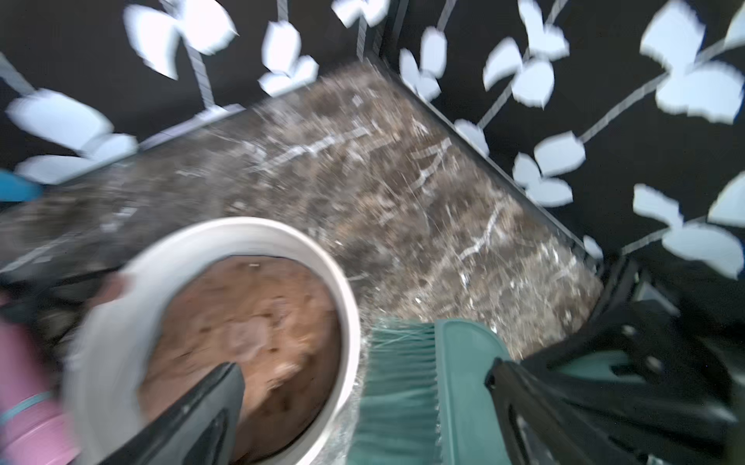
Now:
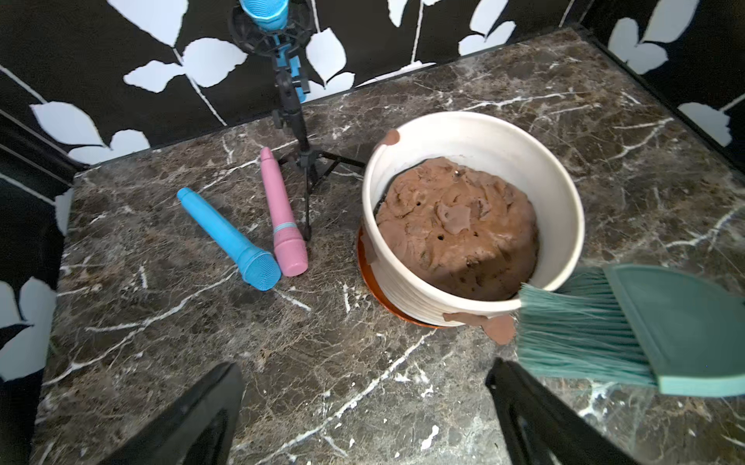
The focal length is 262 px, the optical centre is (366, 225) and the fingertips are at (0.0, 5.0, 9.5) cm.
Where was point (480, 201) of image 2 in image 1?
[277, 303]
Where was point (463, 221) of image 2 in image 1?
[258, 338]
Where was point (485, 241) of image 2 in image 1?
[286, 354]
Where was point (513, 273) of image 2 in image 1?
[319, 381]
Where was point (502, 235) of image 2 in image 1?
[304, 337]
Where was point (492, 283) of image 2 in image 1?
[300, 402]
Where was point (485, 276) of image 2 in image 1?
[292, 395]
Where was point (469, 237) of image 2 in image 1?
[267, 357]
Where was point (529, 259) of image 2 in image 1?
[333, 356]
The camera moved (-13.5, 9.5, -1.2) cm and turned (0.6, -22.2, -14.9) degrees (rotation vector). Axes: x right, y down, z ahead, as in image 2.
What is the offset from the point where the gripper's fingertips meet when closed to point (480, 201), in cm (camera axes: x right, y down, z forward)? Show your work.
Match in image 1: (277, 303)
Lens distortion: small
Corrected for the turn = (277, 303) rotated by (-0.6, 22.2, 14.9) degrees = (364, 290)
Disparity in x = 364 − 480 = -116 px
Pixels from centre = 364 − 366 = -2 px
Depth = (focal length × move right − pixels from centre × move ahead) ÷ disparity = (262 × (-13.5) − (-2) × (-1.2)) ÷ (-116) = (-3537 − 2.4) ÷ (-116) = -3539.4 ÷ (-116) = 30.5 cm
Right of the camera ≈ 13.4 cm
Down from the camera ≈ -2.6 cm
Offset = (right, down, depth) − fingertips = (13.4, -2.6, 30.5) − (0.0, 5.0, 9.5) = (13.4, -7.6, 21.0) cm
Between the fingers? no
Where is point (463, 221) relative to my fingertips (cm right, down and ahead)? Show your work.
Match in image 1: (258, 338)
Lens distortion: small
Corrected for the turn = (258, 338) rotated by (-0.6, 22.2, 14.9) degrees = (341, 314)
Disparity in x = 341 − 463 = -122 px
Pixels from centre = 341 − 366 = -25 px
Depth = (focal length × move right − pixels from centre × move ahead) ÷ disparity = (262 × (-13.5) − (-25) × (-1.2)) ÷ (-122) = (-3537 − 30) ÷ (-122) = -3567 ÷ (-122) = 29.2 cm
Right of the camera = (x − centre x) × depth ÷ focal length = (463 − 366) × 29.2 ÷ 262 = 10.8 cm
Down from the camera = (y − centre y) × depth ÷ focal length = (221 − 225) × 29.2 ÷ 262 = -0.4 cm
Offset = (right, down, depth) − fingertips = (10.8, -0.4, 29.2) − (0.0, 5.0, 9.5) = (10.8, -5.4, 19.7) cm
Between the fingers? no
